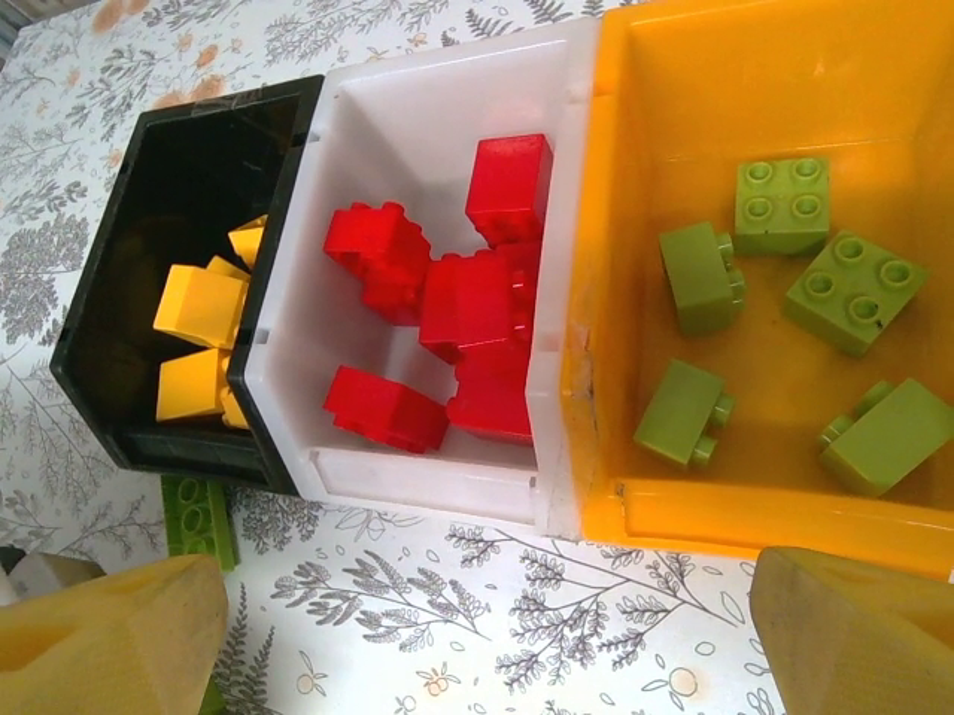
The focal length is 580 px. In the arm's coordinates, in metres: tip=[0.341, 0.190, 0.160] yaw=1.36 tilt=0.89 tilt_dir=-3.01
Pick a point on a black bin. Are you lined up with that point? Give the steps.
Black bin: at (187, 194)
Spot straight below the gripper: (636, 582)
Error right in the picture ≈ -0.209 m
Error up in the picture ≈ 0.203 m
Picture right, in the arm's axes = (cos(yaw), sin(yaw)) = (cos(1.36), sin(1.36)) = (0.209, 0.978)
Picture up, in the arm's axes = (-sin(yaw), cos(yaw)) = (-0.978, 0.209)
Move = error right × picture right + error up × picture up = -0.209 × (0.209, 0.978) + 0.203 × (-0.978, 0.209) = (-0.242, -0.162) m
Goal = tip + move = (0.341, 0.190) + (-0.242, -0.162) = (0.099, 0.028) m
Distance to move = √((-0.242)² + (-0.162)²) = 0.291 m
Lined up (within 0.02 m)? 0.291 ≥ 0.02, so no
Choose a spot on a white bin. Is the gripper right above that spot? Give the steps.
White bin: at (401, 134)
Spot straight below the gripper: (636, 582)
Error right in the picture ≈ -0.076 m
Error up in the picture ≈ 0.196 m
Picture right, in the arm's axes = (cos(yaw), sin(yaw)) = (cos(1.36), sin(1.36)) = (0.209, 0.978)
Picture up, in the arm's axes = (-sin(yaw), cos(yaw)) = (-0.978, 0.209)
Move = error right × picture right + error up × picture up = -0.076 × (0.209, 0.978) + 0.196 × (-0.978, 0.209) = (-0.208, -0.033) m
Goal = tip + move = (0.341, 0.190) + (-0.208, -0.033) = (0.133, 0.157) m
Distance to move = √((-0.208)² + (-0.033)²) = 0.211 m
Lined up (within 0.02 m)? 0.211 ≥ 0.02, so no
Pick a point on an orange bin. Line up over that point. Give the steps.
Orange bin: at (670, 88)
Spot straight below the gripper: (636, 582)
Error right in the picture ≈ 0.042 m
Error up in the picture ≈ 0.173 m
Picture right, in the arm's axes = (cos(yaw), sin(yaw)) = (cos(1.36), sin(1.36)) = (0.209, 0.978)
Picture up, in the arm's axes = (-sin(yaw), cos(yaw)) = (-0.978, 0.209)
Move = error right × picture right + error up × picture up = 0.042 × (0.209, 0.978) + 0.173 × (-0.978, 0.209) = (-0.160, 0.077) m
Goal = tip + move = (0.341, 0.190) + (-0.160, 0.077) = (0.181, 0.267) m
Distance to move = √((-0.160)² + 0.077²) = 0.178 m
Lined up to begin with (within 0.02 m)? 0.178 ≥ 0.02, so no
